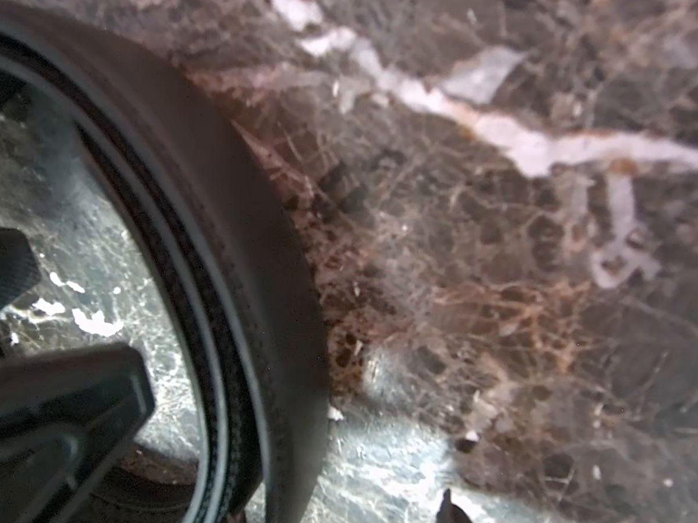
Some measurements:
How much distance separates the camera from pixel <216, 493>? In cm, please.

8.4 cm

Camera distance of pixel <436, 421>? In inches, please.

3.9 in

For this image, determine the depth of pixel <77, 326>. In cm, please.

13.4 cm

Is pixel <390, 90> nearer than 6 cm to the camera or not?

no

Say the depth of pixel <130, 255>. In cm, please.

11.8 cm

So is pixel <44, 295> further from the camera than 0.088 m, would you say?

yes

